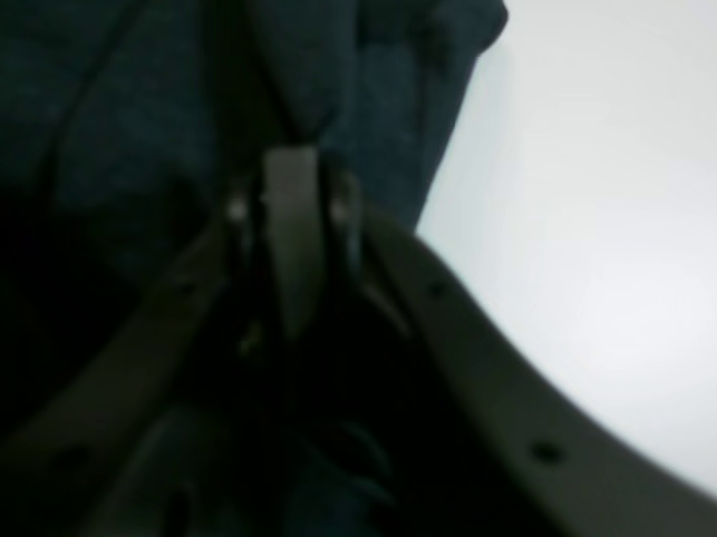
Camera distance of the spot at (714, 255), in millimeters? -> About 207 mm.
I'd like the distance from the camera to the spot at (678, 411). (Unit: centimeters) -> About 19.5 cm.
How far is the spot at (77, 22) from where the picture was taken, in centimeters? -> Somewhere near 15.7 cm.
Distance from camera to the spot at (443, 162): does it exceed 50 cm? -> no
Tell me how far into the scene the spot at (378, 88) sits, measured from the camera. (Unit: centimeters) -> It's 16.8 cm away.
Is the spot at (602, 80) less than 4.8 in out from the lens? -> no
